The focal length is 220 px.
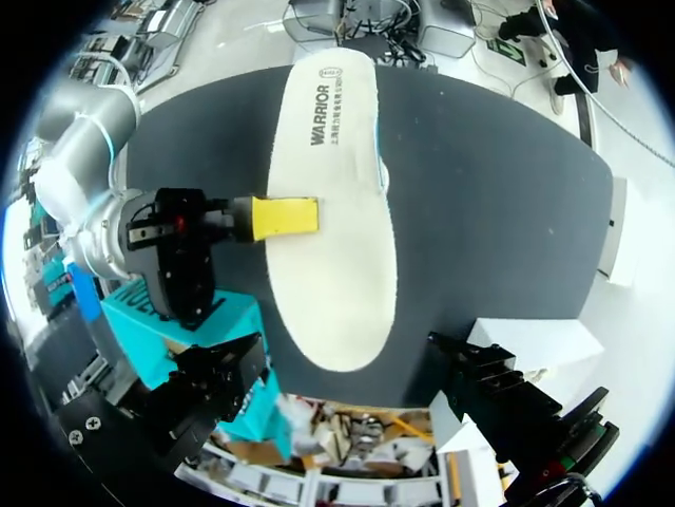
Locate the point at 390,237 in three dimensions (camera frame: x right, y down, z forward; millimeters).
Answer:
(27, -13, 128)

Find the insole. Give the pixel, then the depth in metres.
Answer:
(331, 210), 0.132 metres

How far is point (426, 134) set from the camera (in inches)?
10.10

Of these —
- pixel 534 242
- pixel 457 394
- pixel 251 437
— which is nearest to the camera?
pixel 457 394

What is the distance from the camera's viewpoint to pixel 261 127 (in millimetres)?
275

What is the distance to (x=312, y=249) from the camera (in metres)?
0.138

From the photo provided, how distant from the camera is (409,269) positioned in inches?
12.99

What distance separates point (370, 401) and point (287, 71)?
67.7 cm

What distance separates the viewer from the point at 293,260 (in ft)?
0.462

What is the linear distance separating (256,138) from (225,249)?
194mm

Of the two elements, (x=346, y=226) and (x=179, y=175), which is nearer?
(x=346, y=226)

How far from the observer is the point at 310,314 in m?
0.144

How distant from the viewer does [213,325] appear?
0.939 feet

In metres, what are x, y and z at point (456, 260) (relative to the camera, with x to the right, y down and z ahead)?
(0.173, 0.001, 0.315)

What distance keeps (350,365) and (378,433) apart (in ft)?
5.637

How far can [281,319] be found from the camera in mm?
390

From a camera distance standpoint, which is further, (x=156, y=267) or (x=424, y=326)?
(x=424, y=326)

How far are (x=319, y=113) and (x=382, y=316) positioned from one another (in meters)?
0.139
